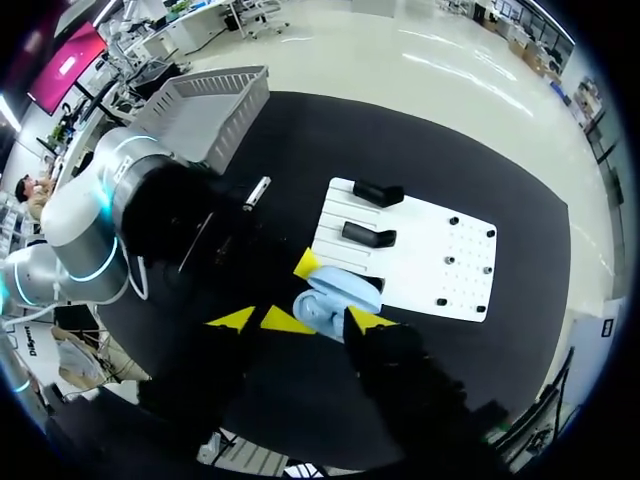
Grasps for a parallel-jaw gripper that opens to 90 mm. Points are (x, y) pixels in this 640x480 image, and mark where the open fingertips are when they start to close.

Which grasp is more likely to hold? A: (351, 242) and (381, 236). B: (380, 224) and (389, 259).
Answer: B

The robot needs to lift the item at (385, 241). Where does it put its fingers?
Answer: [[363, 254], [370, 224]]

